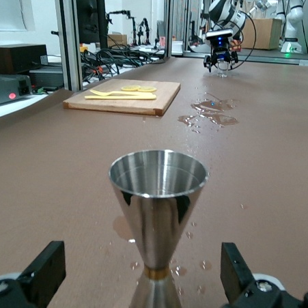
Input: How far is the steel jigger seen at (157,211) from the end of the gripper fingers? [centimetres] Tell me briefly.
Output: Approximately 6.2 centimeters.
